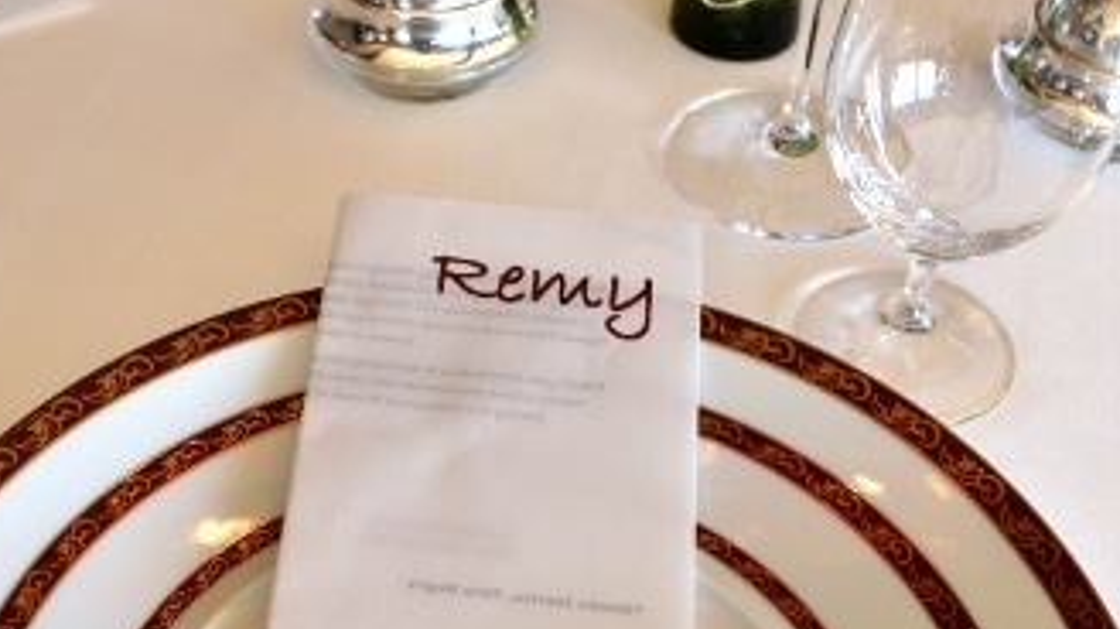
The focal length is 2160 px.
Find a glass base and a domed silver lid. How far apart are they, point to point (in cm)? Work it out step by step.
Glass base: pixel (913, 357), depth ≈ 63.7 cm
Domed silver lid: pixel (1114, 29), depth ≈ 64.6 cm
Offset across the image ≈ 11.7 cm
Depth offset = 64.6 − 63.7 = 0.9 cm
Total distance = √(offset across the image² + depth offset²) = √(11.7² + 0.9²) = 11.7 cm
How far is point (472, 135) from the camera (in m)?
0.705
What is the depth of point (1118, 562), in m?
0.591
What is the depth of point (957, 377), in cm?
63.3
